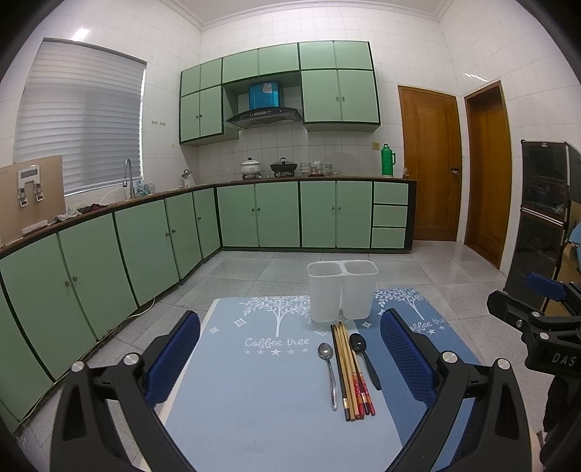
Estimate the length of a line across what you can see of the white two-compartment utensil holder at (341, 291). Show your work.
Real span ≈ 14.6 cm
Opposite edges: (308, 293), (375, 290)
Apparent span = √((375 − 308)² + (293 − 290)²) = 67 px
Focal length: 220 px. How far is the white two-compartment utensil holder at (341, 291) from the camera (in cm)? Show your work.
Distance from the camera = focal length × real span / apparent span = 220 × 14.6 / 67 = 47.9 cm
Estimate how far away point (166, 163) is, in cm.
215.8
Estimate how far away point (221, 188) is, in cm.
230.9
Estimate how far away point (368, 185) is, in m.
2.014
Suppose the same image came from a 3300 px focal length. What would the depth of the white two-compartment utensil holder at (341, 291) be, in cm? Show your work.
Distance from the camera = focal length × real span / apparent span = 3300 × 14.6 / 67 = 719.1 cm
